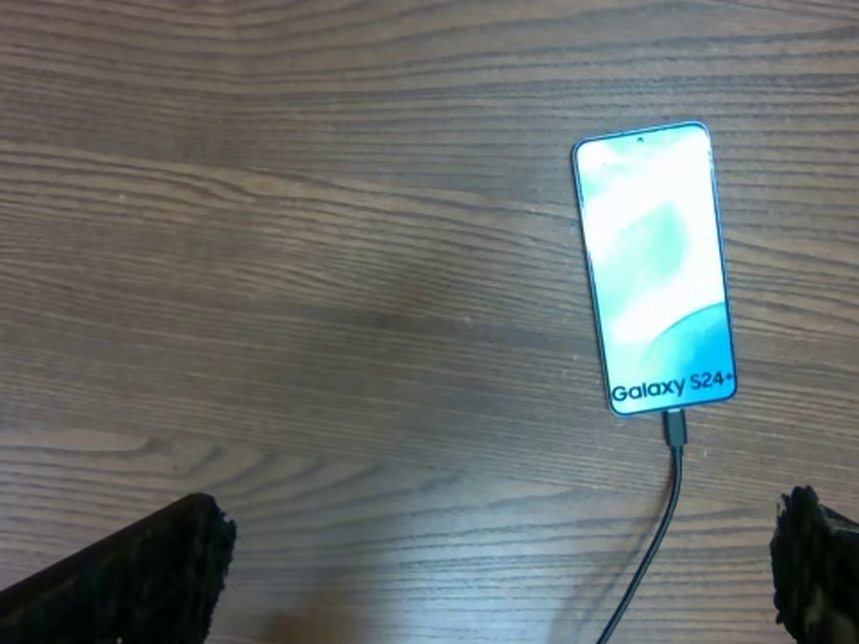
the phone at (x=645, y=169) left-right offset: Right: 74 millimetres
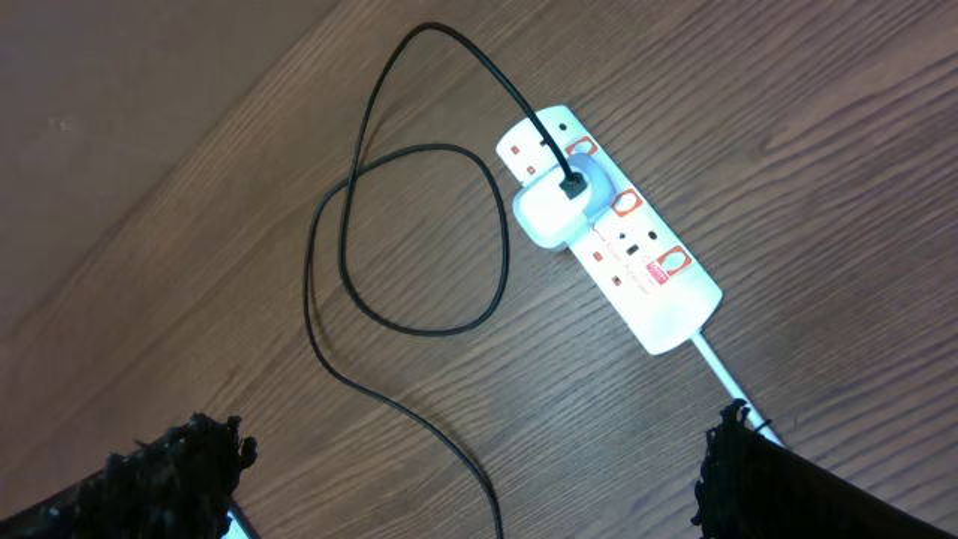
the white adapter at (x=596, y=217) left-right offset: Right: 85 millimetres
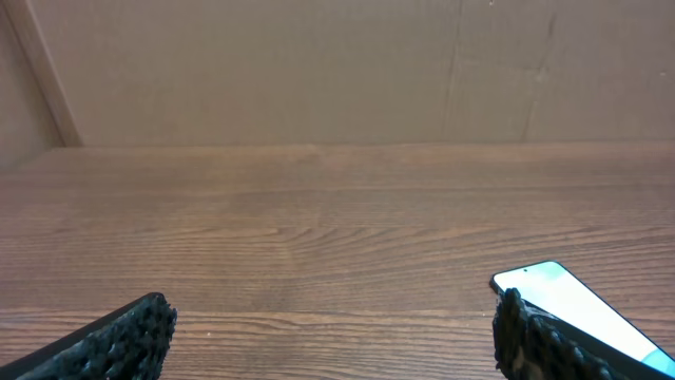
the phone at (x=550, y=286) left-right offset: Right: 190 millimetres
